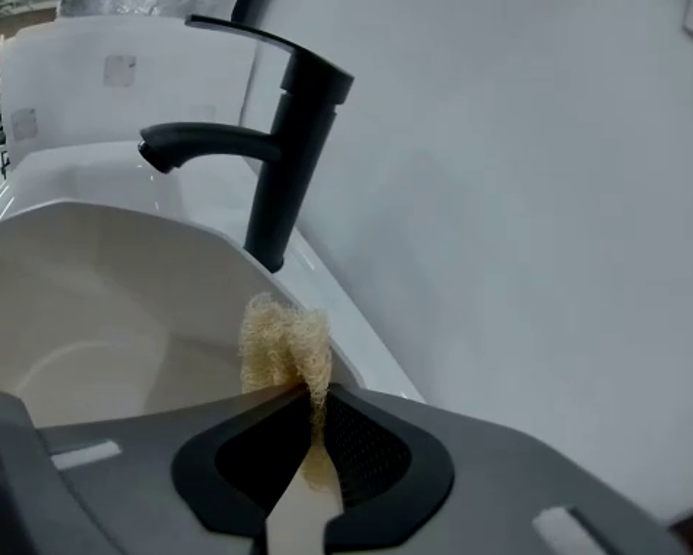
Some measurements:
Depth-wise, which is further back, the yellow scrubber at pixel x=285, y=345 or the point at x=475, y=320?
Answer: The point at x=475, y=320.
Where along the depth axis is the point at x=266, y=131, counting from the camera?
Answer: 32.3 cm.
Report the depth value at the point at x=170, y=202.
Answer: 22.9 cm.
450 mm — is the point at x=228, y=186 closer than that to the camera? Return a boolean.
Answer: True
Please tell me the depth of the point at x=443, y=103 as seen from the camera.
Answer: 14.5 cm.
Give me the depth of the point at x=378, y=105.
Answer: 18.4 cm.
